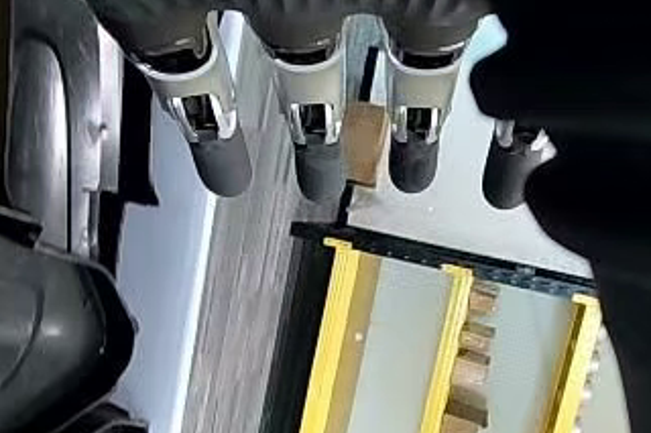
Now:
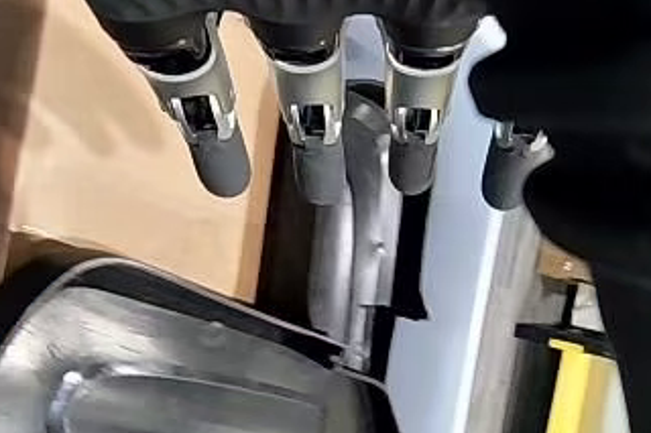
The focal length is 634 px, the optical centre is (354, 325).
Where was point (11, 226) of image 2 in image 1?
out of view
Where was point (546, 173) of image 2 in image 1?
on the gripper
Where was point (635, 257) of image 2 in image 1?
on the gripper
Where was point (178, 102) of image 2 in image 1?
on the gripper
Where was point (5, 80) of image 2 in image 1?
out of view
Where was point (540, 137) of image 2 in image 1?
on the gripper
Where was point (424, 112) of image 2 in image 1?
on the gripper
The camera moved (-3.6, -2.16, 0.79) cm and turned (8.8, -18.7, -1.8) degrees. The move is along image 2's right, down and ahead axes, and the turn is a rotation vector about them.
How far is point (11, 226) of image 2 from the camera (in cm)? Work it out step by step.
In image 1: out of view, so can't triangulate
Estimated depth ≈ 23.3 cm
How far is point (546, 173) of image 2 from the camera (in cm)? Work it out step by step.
In image 1: it moves with the camera, so can't triangulate
Estimated depth ≈ 6.6 cm
